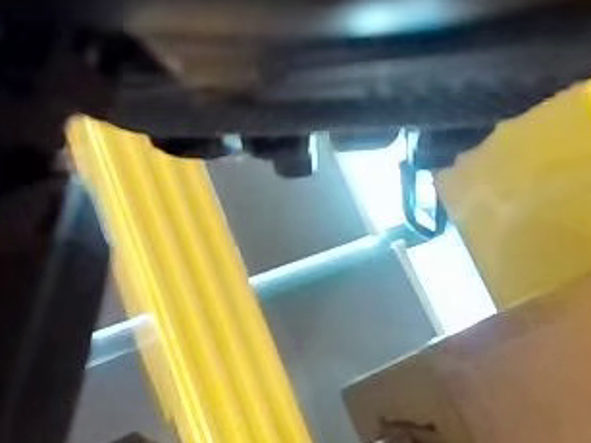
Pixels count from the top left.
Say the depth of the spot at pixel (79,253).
6 centimeters
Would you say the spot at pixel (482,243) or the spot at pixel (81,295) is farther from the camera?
The spot at pixel (482,243)
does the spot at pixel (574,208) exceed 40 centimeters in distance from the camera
Yep
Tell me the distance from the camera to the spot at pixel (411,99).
7 centimeters
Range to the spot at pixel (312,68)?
6 centimeters
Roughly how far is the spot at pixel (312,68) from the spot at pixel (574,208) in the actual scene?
73 centimeters
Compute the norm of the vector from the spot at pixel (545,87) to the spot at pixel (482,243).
86 centimeters
